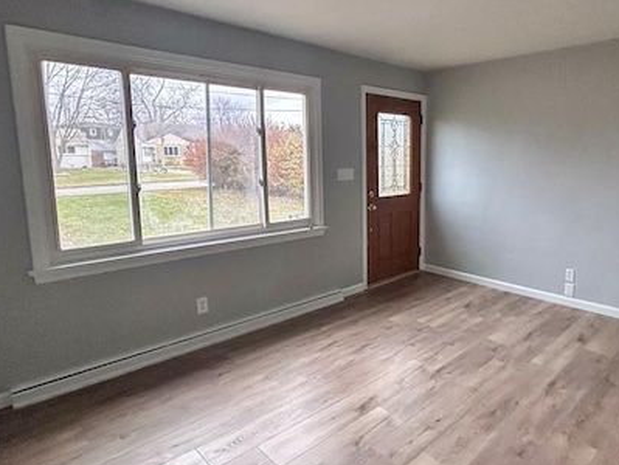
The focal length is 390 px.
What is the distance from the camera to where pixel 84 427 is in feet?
8.11

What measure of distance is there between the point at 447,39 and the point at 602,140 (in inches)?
65.8

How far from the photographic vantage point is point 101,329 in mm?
2932

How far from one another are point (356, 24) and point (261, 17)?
0.71m

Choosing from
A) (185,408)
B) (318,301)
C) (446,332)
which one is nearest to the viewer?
(185,408)

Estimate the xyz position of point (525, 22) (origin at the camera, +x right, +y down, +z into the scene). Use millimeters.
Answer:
(1633, -1597, 2629)

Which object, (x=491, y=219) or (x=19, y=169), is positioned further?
(x=491, y=219)

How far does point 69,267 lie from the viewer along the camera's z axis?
2.74 metres

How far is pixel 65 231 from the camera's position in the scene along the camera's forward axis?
2791mm

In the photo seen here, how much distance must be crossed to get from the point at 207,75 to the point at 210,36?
0.94 ft

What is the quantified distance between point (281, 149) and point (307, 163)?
29cm

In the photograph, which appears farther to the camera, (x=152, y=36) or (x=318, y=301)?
(x=318, y=301)

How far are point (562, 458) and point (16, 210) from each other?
3248 mm

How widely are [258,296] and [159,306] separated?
790 millimetres

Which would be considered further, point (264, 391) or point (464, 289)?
point (464, 289)

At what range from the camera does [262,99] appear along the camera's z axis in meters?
3.41

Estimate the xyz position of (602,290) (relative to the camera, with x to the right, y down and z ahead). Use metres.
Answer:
(2.72, 0.54, 3.23)

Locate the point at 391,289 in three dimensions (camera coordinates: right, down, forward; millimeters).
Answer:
(961, 625, 4355)

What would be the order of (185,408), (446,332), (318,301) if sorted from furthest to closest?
1. (318,301)
2. (446,332)
3. (185,408)

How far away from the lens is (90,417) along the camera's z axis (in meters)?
2.55

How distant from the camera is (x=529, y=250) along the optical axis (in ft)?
12.3

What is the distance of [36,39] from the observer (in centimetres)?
252

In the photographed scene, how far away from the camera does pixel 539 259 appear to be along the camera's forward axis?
12.1 feet
